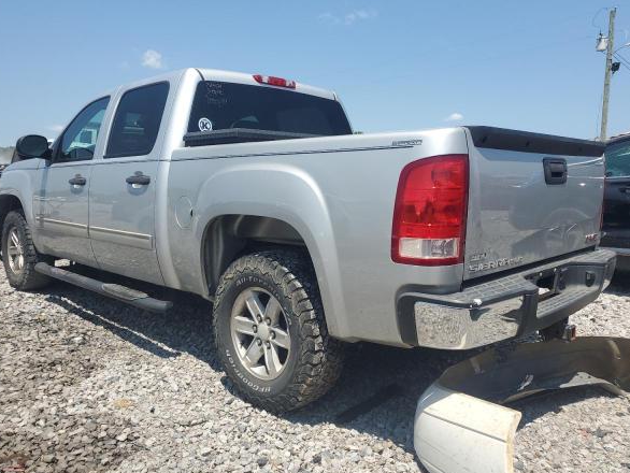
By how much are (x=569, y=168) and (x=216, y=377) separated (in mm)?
2512

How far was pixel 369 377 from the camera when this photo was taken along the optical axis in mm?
3314

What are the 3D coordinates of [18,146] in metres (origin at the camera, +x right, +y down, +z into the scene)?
(-2.71, -0.82, 4.61)

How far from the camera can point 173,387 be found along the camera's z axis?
323cm

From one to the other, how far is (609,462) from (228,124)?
3.08 metres

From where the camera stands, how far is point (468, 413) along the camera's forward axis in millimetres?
2167

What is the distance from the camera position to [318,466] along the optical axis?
240 cm

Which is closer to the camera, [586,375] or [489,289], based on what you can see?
[489,289]

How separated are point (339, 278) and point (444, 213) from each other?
60 centimetres

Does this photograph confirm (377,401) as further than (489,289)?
Yes

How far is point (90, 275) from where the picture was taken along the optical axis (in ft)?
18.1

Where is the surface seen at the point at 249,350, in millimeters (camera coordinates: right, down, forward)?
(-387, 681, 2996)

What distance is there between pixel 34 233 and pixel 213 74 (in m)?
2.67

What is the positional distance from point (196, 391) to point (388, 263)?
65.2 inches

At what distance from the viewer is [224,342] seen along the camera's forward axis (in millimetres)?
3067

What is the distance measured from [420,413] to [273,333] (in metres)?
0.94

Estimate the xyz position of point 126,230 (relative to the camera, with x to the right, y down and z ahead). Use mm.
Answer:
(-1373, -43, 3664)

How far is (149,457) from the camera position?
2453 millimetres

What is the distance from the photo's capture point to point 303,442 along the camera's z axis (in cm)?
260

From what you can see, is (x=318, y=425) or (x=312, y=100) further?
(x=312, y=100)

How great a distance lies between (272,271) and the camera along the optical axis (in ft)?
8.97

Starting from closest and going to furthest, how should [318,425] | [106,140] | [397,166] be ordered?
[397,166], [318,425], [106,140]

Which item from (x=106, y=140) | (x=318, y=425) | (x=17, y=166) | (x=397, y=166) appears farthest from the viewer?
(x=17, y=166)
